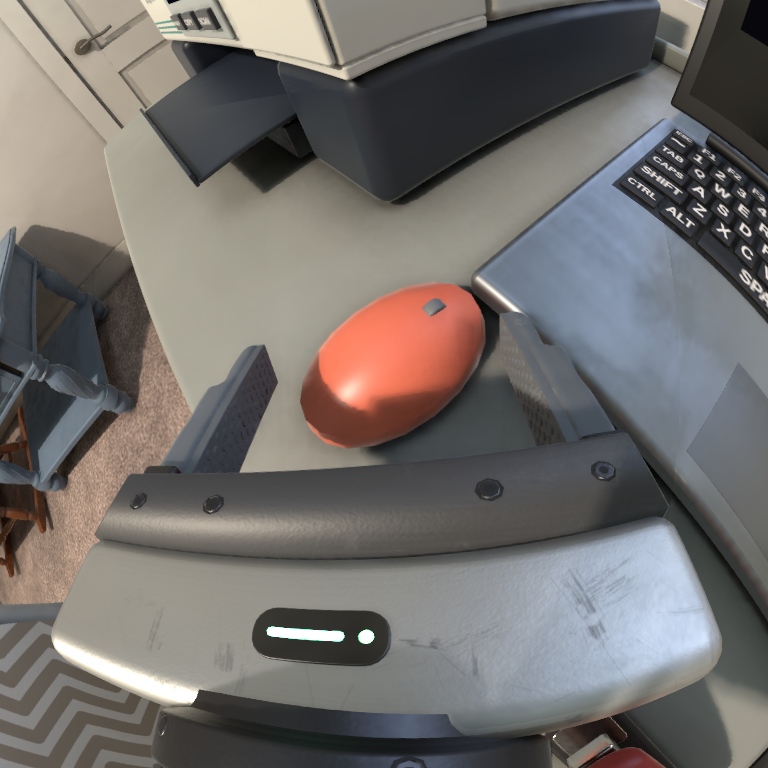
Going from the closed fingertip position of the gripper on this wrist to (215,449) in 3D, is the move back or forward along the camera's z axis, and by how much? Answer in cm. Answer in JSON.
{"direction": "back", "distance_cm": 4.7}

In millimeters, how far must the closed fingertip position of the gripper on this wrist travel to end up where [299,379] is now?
58

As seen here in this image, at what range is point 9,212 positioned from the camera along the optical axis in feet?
2.651

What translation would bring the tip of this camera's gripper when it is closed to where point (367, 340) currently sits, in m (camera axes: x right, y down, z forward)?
(-0.006, -0.003, -0.002)

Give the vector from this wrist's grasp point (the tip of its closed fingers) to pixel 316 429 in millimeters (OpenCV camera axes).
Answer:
(-28, 34, 6)

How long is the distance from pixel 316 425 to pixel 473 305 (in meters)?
0.086

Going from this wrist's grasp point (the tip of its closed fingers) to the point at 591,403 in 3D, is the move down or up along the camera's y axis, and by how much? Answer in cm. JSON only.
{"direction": "down", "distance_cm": 1.9}

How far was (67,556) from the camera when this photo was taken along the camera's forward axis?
3.396ft

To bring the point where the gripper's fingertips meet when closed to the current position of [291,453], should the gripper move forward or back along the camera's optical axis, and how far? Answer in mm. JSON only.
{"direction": "forward", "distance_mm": 26}

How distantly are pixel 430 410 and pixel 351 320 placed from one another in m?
0.052

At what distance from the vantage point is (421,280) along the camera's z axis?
0.194 m

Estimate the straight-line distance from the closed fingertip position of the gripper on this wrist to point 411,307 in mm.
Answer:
21

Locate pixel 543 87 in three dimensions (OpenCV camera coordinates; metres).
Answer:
(0.109, -0.202, 0.185)

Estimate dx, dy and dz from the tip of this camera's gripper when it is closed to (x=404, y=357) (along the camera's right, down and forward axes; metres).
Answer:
(0.009, 0.004, -0.006)

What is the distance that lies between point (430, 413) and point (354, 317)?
5.4cm

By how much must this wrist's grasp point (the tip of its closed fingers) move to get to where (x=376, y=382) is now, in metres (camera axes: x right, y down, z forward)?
(-0.002, 0.014, -0.006)

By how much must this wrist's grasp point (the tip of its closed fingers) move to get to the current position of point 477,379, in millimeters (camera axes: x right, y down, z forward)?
(44, 12, 20)

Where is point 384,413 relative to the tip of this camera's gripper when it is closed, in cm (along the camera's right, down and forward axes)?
(0.1, 2.6, -0.2)

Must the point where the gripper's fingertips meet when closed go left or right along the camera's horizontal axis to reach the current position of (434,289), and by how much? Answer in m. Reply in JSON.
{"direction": "right", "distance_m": 0.023}

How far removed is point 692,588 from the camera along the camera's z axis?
0.112 ft
